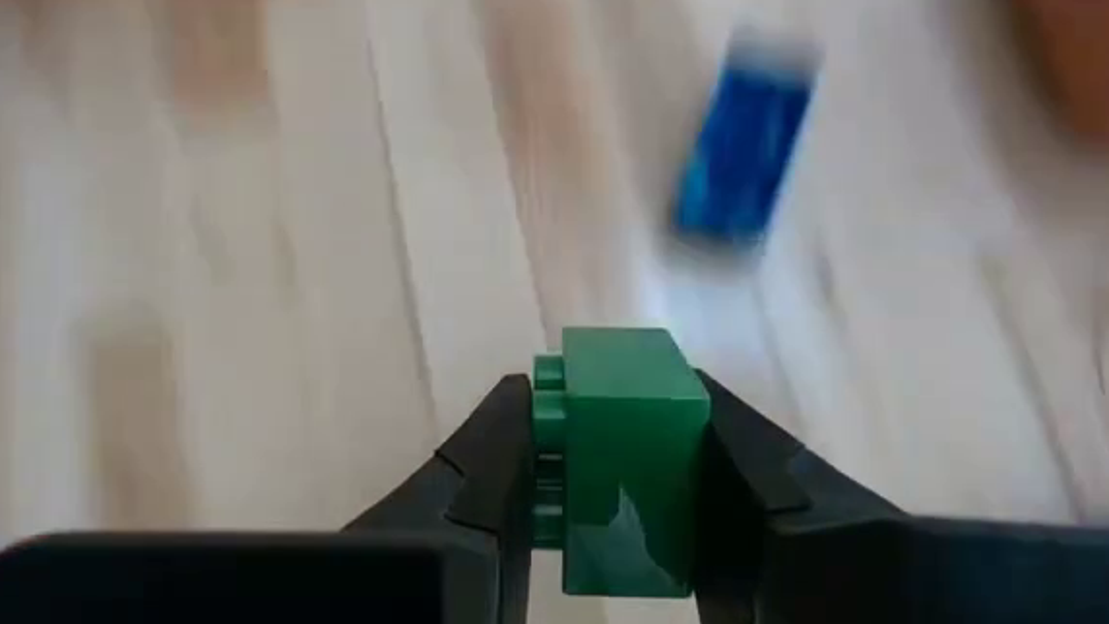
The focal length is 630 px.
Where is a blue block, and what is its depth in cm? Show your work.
Pixel: (745, 130)
Edge pixels: (701, 126), (791, 156)
Span in the image = √((791 − 701)² + (156 − 126)²) = 95 px
Actual span ≈ 3.2 cm
Distance from the camera = focal length × actual span / span in the image = 630 × 3.2 / 95 = 21.2 cm
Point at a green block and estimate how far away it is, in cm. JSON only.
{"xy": [629, 454], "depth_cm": 8.1}
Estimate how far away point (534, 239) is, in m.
0.234
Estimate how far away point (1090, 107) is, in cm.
21.4
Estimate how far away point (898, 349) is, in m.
0.216
